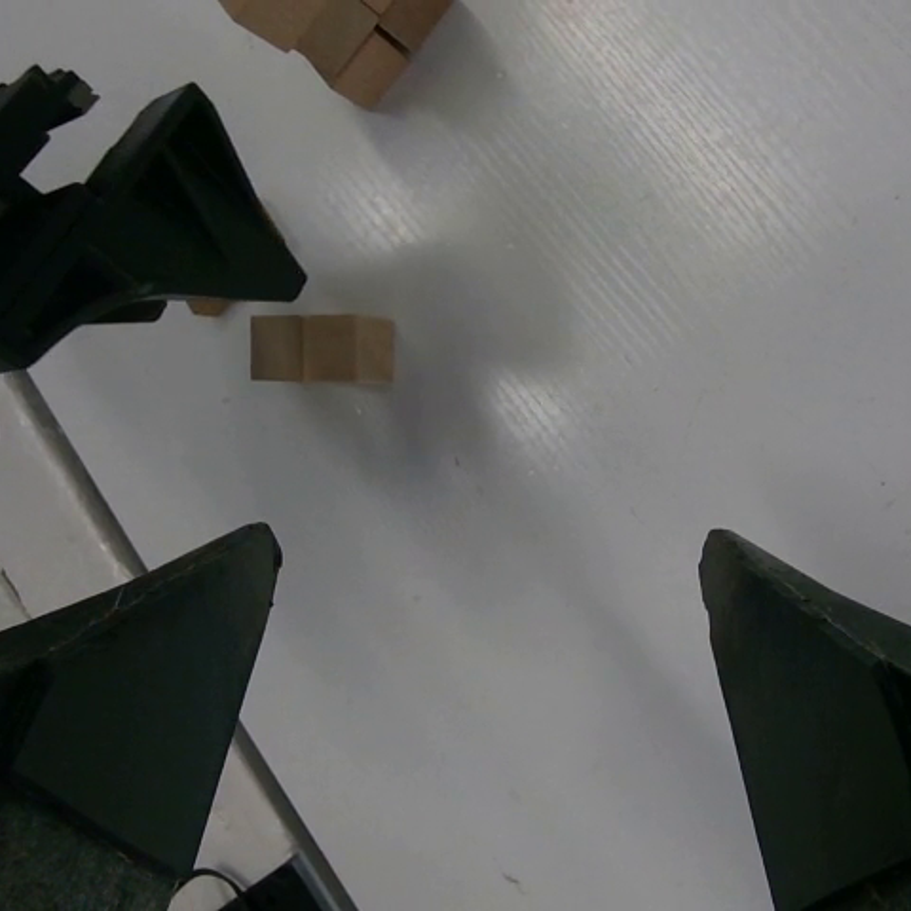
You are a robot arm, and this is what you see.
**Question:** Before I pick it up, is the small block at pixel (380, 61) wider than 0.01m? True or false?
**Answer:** True.

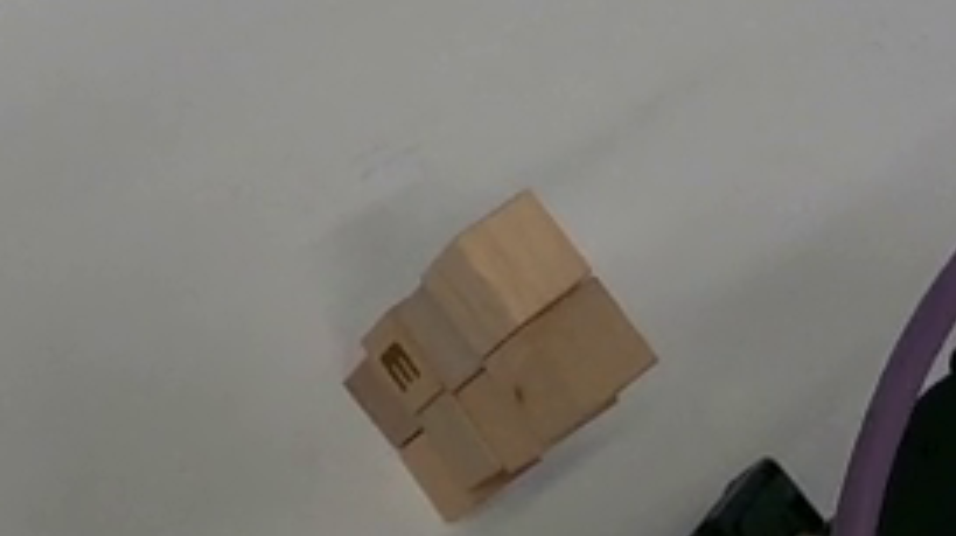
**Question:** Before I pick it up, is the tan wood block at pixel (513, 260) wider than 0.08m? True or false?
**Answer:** False.

